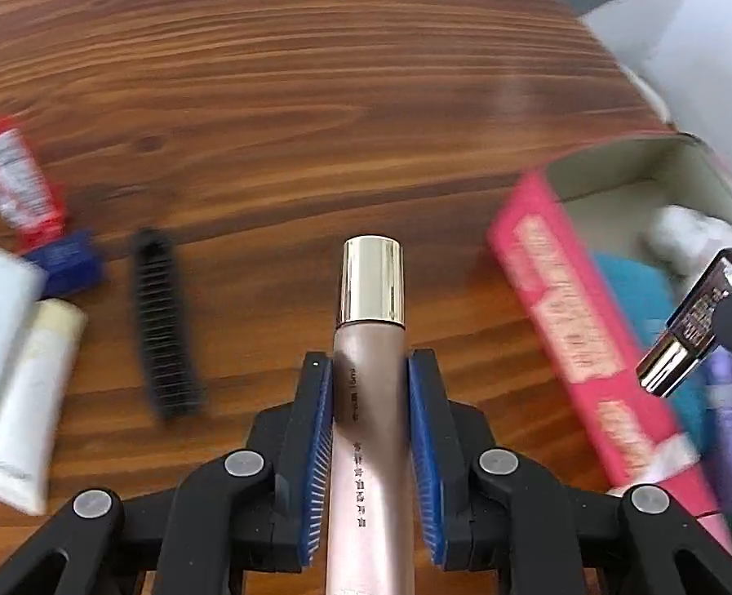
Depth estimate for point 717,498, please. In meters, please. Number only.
0.191
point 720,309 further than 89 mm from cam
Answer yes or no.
yes
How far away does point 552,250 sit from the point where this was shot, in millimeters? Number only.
240
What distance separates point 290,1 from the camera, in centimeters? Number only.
37.6
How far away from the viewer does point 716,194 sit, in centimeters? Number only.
29.3
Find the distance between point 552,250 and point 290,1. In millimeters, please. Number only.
312
